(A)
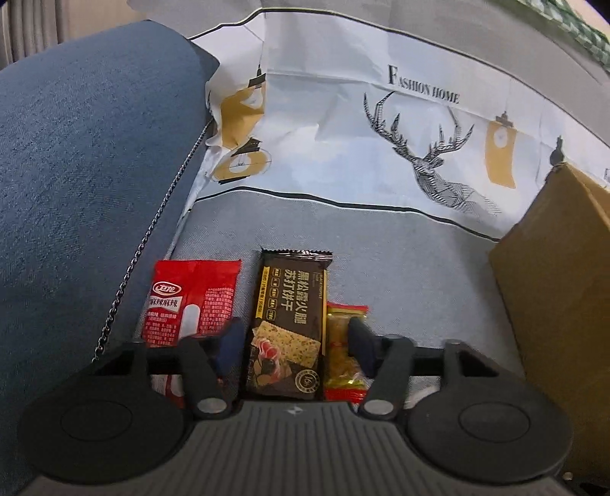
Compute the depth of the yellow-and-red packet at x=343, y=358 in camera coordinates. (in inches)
It's about 5.4 inches away.

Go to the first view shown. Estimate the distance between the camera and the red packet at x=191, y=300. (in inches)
Somewhere near 6.8 inches.

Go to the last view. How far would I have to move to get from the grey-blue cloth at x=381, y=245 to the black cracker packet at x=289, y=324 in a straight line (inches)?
I'd say 4.8 inches.

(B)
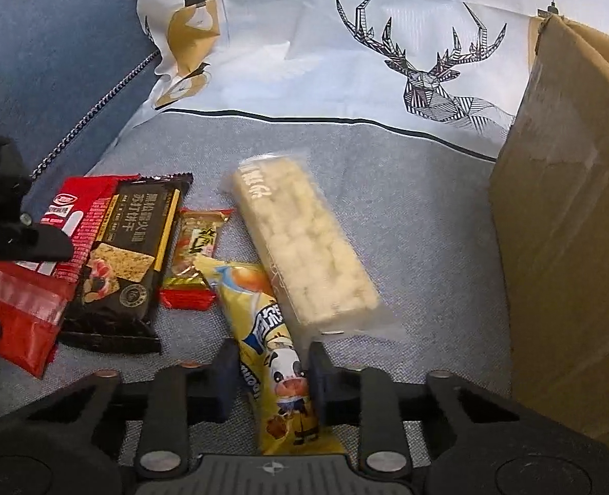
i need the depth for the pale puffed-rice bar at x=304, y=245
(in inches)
7.0 inches.

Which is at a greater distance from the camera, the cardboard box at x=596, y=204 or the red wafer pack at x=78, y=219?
That would be the red wafer pack.

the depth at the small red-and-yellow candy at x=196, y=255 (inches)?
Depth: 7.4 inches.

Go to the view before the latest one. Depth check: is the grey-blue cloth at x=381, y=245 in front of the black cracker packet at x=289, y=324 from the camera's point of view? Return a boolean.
False

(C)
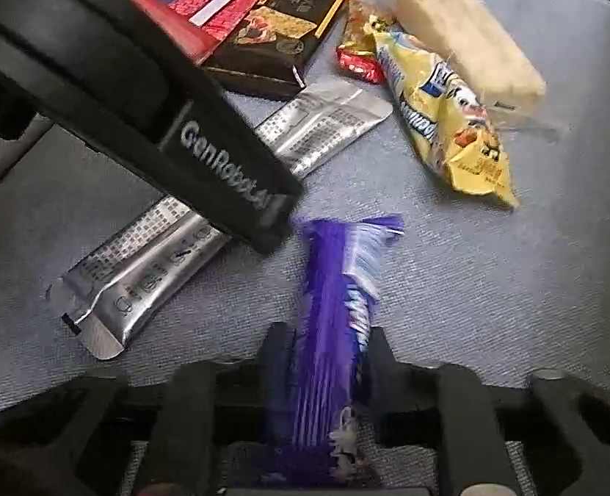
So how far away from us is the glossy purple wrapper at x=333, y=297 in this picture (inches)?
About 5.6 inches.

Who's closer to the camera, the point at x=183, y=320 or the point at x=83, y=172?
The point at x=183, y=320 is closer to the camera.

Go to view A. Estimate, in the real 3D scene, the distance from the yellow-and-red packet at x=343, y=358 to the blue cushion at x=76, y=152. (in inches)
Around 6.5 inches, point to point.

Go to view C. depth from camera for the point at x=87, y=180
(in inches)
The depth is 9.2 inches.

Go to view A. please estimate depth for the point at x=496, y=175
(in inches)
Maybe 13.9 inches.

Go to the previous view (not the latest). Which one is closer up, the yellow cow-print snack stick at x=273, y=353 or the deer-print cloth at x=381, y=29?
The yellow cow-print snack stick sits closer.

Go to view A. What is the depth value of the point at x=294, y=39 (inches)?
It's roughly 10.8 inches from the lens.

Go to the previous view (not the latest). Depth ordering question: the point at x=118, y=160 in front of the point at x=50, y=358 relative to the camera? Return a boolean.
False

